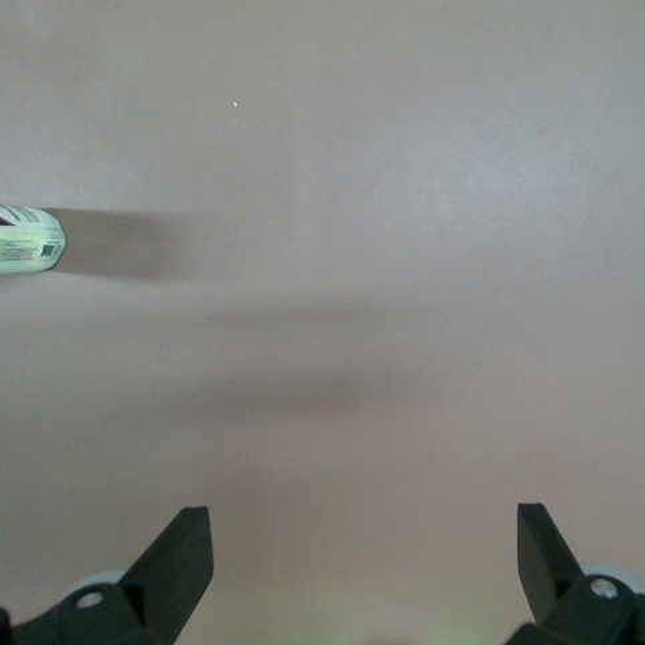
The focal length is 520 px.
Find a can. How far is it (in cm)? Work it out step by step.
Position in the image: (10, 238)
Endpoints: (16, 206), (16, 272)
Size in pixels = 272 − 206 = 66 px
Actual size ≈ 7.0 cm
Distance from the camera = focal length × actual size / size in pixels = 520 × 7.0 / 66 = 55.2 cm
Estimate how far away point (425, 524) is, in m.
0.665
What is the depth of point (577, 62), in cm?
56.4
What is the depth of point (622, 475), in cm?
64.7
